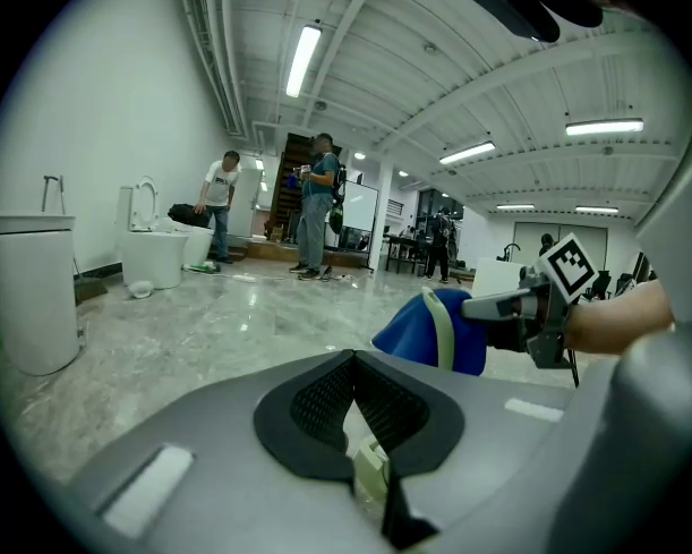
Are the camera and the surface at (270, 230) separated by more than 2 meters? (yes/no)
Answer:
Yes.
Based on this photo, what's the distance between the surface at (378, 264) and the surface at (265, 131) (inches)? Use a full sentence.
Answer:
A string stretched from the surface at (378, 264) to the surface at (265, 131) would measure 132.8 inches.
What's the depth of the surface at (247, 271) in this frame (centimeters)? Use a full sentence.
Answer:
The z-distance from the camera to the surface at (247, 271) is 169.7 centimeters.
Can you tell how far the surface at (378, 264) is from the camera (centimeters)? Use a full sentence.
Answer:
Looking through the camera, the surface at (378, 264) is about 332.9 centimeters away.
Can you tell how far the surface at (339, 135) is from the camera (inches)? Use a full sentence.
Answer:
From the viewpoint of this photo, the surface at (339, 135) is 94.1 inches away.
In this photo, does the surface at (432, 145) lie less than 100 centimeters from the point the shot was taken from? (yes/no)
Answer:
No.
